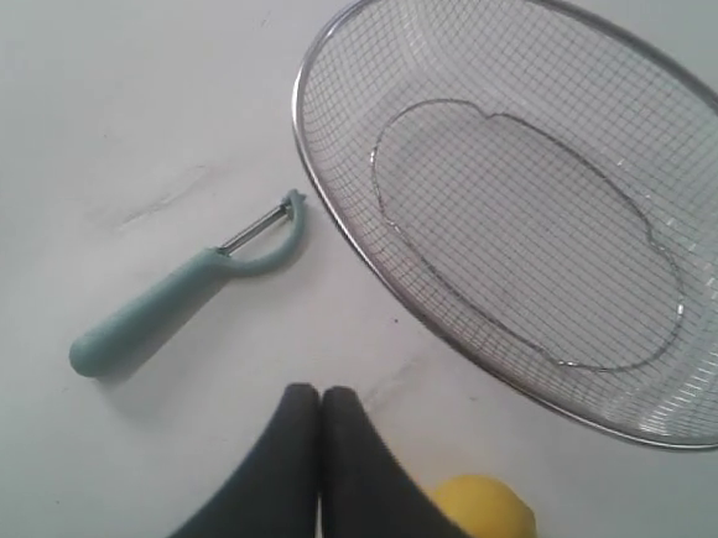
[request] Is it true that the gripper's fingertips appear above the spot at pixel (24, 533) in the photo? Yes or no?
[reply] yes
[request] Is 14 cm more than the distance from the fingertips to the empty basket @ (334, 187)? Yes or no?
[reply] no
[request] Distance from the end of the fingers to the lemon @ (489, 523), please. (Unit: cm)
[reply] 18.4
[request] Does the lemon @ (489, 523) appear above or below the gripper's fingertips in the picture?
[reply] below
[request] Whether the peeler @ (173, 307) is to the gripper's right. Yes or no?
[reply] no
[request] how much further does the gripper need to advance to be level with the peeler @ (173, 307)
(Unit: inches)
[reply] 8.7
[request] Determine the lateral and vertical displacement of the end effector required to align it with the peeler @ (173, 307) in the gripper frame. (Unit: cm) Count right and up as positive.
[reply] (-8.3, -6.9)
